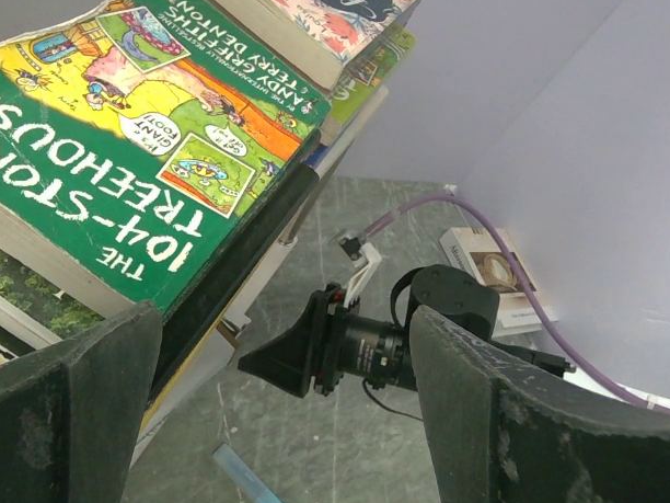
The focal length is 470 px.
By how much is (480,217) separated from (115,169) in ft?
3.116

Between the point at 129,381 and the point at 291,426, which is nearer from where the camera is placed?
the point at 129,381

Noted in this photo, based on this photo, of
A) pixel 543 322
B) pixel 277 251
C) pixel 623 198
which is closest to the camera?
pixel 277 251

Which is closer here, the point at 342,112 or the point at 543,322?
the point at 342,112

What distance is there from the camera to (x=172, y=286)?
18.9 cm

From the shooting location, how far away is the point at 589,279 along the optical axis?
870 mm

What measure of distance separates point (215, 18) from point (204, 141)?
0.107 metres

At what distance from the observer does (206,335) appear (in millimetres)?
257

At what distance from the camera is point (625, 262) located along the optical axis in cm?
81.5

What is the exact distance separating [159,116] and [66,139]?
0.159ft

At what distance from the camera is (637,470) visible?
5.2 cm

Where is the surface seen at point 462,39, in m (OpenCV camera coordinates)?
(0.207, -0.345, 0.786)

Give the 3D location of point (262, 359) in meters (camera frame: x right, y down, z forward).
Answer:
(-0.072, 0.107, 0.460)

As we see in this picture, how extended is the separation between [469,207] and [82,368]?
1.064m

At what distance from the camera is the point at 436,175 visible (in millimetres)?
1078

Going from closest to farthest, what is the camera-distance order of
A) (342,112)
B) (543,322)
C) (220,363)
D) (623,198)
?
(342,112)
(220,363)
(623,198)
(543,322)

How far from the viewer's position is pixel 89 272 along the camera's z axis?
0.571ft

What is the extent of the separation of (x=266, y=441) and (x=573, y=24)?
0.829 m

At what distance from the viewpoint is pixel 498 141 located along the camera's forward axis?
1.036 m

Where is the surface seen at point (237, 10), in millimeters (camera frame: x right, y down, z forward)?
(-64, -156, 302)

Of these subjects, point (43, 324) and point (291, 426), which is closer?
point (43, 324)

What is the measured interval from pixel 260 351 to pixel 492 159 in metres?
0.782

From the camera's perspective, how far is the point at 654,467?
0.166 feet
